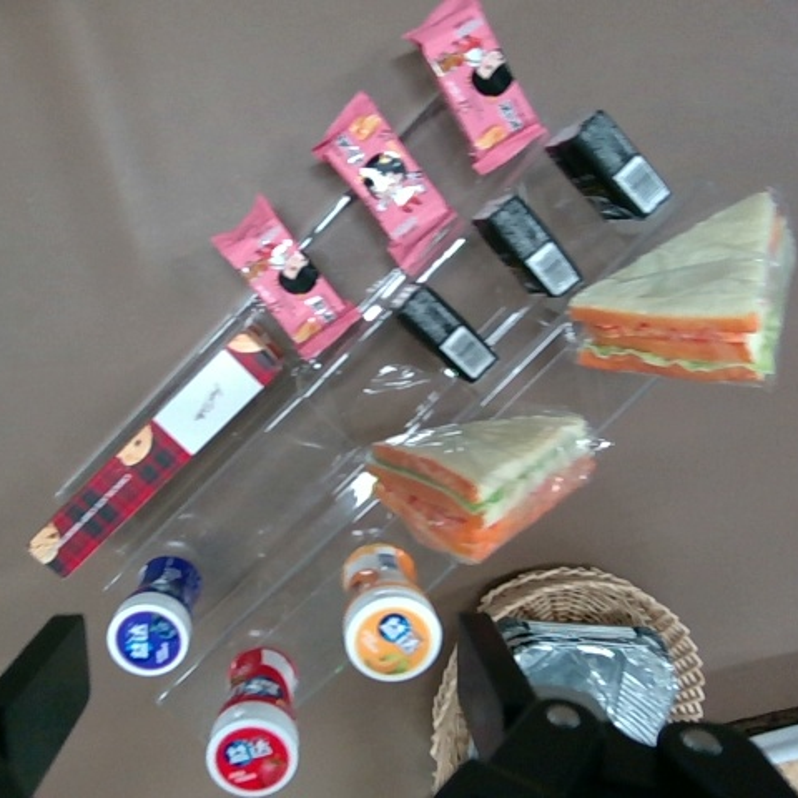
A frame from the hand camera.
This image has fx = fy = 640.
**Measured only along the gripper's pointing direction, how far away from the fingertips is the sandwich at x=689, y=298? Report lengths in millimeters.**
around 194 mm

**Checking alignment with the sandwich at x=689, y=298: does the arm go left or right?**
right

